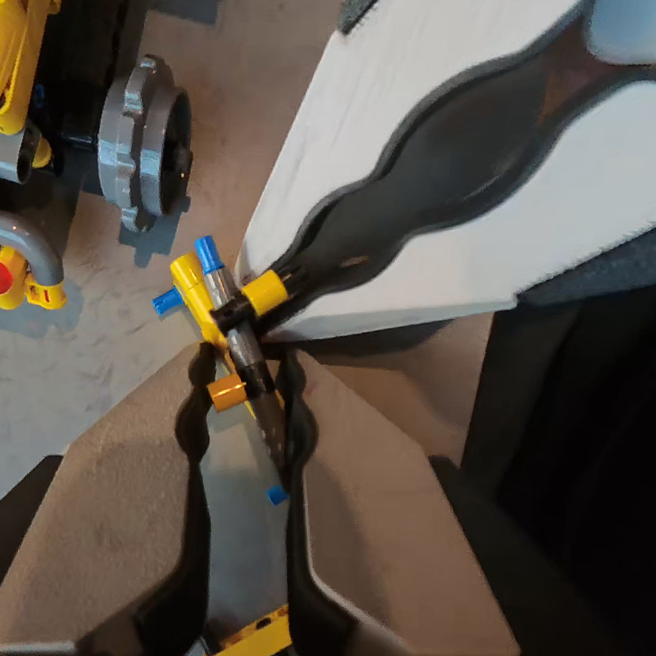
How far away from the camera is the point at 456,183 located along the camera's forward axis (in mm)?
174

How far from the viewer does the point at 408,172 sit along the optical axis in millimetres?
171

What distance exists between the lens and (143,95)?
0.118 metres

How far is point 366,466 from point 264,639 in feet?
0.268

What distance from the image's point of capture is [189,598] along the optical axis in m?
0.065

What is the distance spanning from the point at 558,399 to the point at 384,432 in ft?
0.581

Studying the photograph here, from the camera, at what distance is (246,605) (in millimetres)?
144

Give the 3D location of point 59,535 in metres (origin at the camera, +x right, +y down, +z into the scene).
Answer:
(-0.040, 0.031, 0.070)

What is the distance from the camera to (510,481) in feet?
0.808

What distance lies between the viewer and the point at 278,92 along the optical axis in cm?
16.6

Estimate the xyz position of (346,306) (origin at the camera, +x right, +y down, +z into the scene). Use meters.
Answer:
(0.004, -0.004, 0.124)

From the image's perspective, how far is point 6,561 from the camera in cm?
6.4

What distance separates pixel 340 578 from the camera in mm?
69

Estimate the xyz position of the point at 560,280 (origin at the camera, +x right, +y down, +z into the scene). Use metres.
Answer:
(0.045, -0.008, 0.113)

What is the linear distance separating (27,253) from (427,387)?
117 millimetres

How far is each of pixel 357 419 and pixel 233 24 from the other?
0.418 ft
